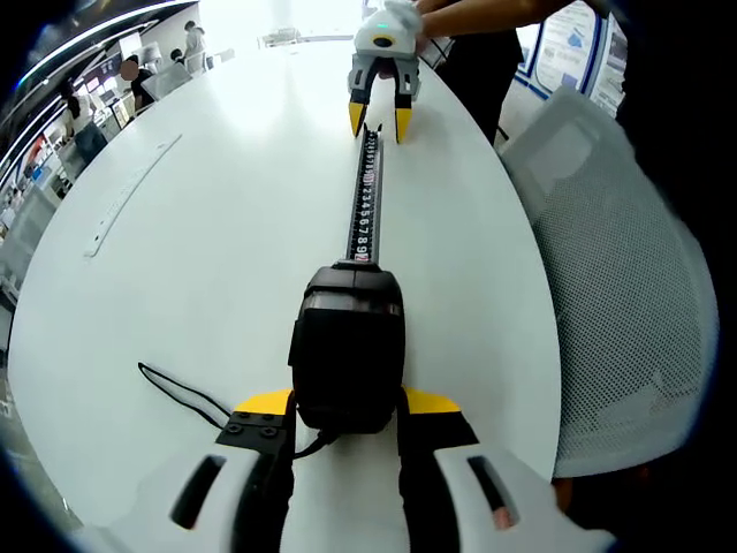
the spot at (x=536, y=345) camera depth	17 centimeters
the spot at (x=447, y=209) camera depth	23 centimeters
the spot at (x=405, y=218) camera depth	22 centimeters
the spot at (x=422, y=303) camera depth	18 centimeters
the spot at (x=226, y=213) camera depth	22 centimeters
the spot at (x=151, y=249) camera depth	20 centimeters
